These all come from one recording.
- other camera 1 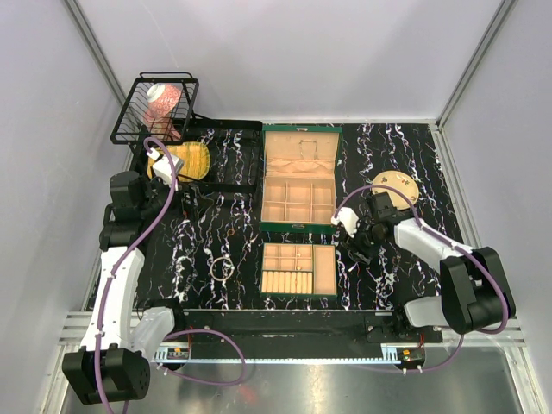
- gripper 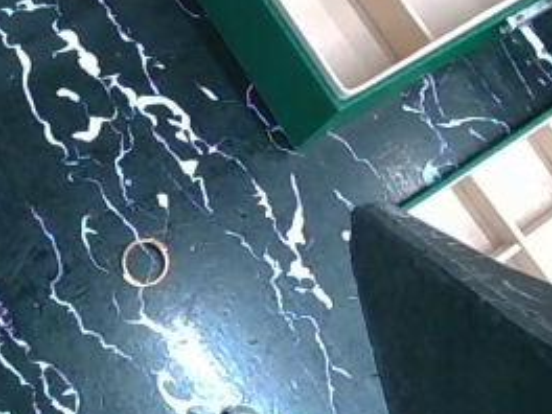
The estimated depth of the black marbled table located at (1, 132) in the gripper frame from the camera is 36.6 centimetres.
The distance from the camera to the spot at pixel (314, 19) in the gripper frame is 42.1 centimetres.
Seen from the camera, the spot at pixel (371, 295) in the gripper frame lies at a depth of 14.8 centimetres.
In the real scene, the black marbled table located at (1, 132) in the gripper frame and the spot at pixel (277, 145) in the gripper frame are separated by 13.4 centimetres, point to point.
